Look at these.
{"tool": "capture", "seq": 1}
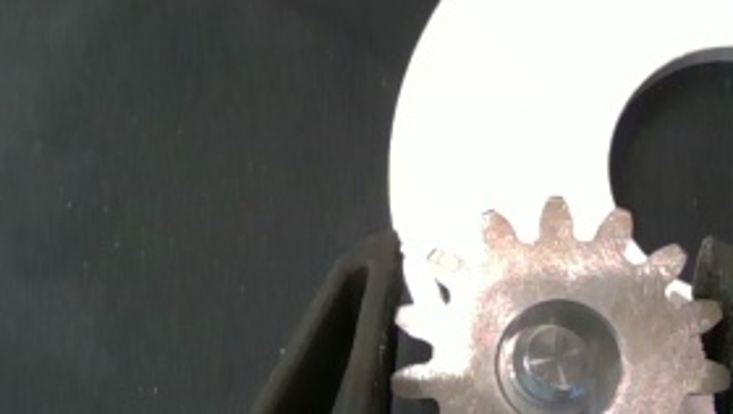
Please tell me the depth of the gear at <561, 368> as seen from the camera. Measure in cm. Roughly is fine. 10 centimeters.
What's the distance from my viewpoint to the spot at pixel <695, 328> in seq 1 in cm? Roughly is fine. 10 centimeters.
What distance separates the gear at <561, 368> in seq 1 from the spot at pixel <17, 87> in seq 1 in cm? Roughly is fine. 14 centimeters.
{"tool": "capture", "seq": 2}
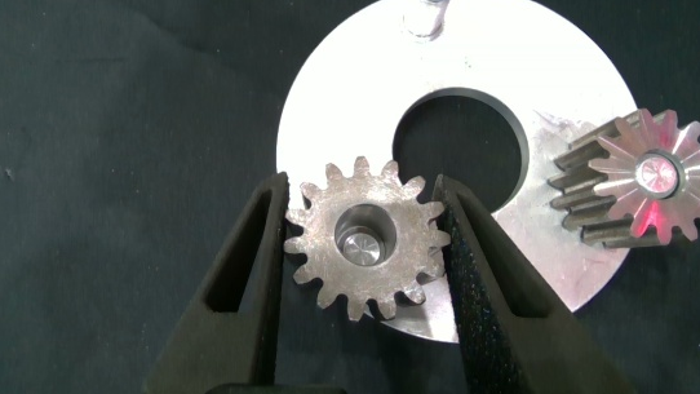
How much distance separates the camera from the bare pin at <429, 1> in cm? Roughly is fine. 14 centimeters.
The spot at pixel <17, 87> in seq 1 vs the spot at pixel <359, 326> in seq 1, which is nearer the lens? The spot at pixel <359, 326> in seq 1.
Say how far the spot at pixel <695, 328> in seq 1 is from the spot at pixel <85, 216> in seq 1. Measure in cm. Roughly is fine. 13 centimeters.
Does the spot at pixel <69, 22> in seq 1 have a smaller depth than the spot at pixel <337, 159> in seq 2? No.
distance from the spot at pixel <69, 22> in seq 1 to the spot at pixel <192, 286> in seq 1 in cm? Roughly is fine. 7 centimeters.
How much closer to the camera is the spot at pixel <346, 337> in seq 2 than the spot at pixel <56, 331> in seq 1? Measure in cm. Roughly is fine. 3 centimeters.
